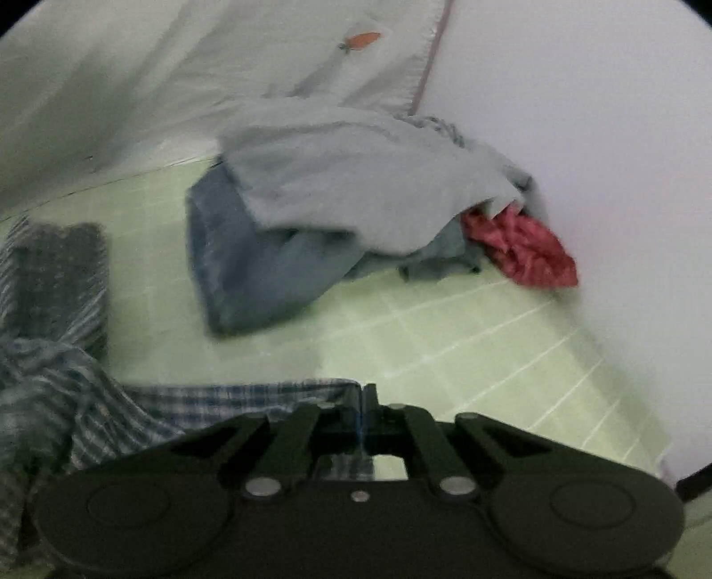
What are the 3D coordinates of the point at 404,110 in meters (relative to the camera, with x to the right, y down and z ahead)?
(0.062, -0.306, 0.439)

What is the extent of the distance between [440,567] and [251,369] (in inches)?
7.15

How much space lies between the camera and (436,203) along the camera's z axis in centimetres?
23.5

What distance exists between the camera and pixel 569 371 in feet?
0.86

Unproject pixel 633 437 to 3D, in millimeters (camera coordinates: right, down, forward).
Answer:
(262, 123, 225)

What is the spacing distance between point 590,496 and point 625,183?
325 millimetres

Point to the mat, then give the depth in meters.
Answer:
(445, 348), 0.245 meters

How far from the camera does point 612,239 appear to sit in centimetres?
26.1

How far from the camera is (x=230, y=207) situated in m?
0.26

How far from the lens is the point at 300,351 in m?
0.21

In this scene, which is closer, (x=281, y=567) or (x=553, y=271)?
(x=281, y=567)

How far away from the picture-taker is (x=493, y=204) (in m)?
0.27

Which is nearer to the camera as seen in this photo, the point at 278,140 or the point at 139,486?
the point at 139,486

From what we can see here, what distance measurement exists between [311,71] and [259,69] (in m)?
0.07

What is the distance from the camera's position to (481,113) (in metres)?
0.36

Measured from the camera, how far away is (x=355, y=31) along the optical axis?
0.32m

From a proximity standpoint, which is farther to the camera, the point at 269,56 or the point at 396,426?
the point at 269,56

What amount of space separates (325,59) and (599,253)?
0.40 metres
